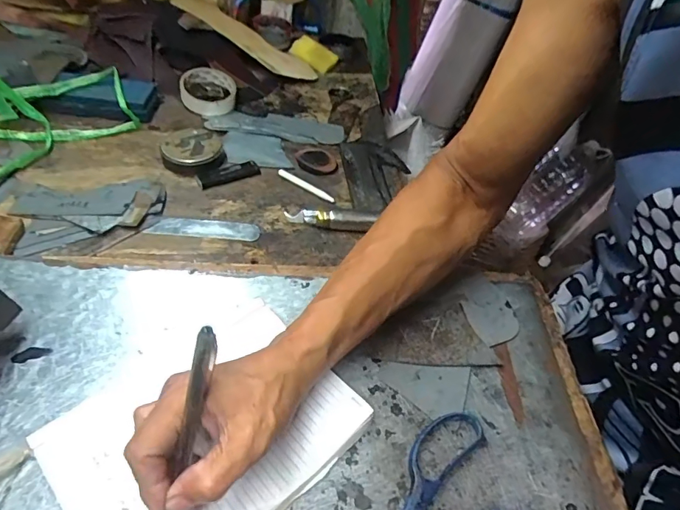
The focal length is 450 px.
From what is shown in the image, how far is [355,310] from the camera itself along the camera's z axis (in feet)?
1.102

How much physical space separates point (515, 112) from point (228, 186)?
0.370m

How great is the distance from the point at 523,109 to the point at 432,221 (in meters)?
0.107

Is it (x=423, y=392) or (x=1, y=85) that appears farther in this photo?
(x=1, y=85)

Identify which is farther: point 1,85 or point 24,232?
point 1,85

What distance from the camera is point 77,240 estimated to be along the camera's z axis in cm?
47.3

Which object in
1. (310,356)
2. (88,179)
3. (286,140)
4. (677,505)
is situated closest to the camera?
(310,356)

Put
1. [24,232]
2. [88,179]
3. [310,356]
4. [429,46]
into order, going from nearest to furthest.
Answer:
[310,356] < [24,232] < [88,179] < [429,46]

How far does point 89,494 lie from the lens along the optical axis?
286mm

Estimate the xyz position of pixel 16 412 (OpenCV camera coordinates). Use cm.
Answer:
(-23.9, 11.6, 32.3)

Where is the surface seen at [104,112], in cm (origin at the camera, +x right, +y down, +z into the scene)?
(-34.6, -20.8, 65.6)

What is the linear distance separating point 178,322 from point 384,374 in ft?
0.610

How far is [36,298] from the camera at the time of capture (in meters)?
0.391

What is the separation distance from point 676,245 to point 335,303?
0.207 metres

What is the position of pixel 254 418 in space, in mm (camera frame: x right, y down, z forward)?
(-53, 100, 269)

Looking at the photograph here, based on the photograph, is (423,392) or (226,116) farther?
(226,116)

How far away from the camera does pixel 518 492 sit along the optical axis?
0.323 meters

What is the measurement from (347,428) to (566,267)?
1644 mm

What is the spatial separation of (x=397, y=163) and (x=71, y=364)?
1.562ft

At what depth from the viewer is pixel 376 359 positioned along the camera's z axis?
1.254 feet

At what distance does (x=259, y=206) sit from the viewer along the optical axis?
54.7 cm

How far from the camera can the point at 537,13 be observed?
0.266m

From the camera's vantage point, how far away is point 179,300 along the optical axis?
0.407 m
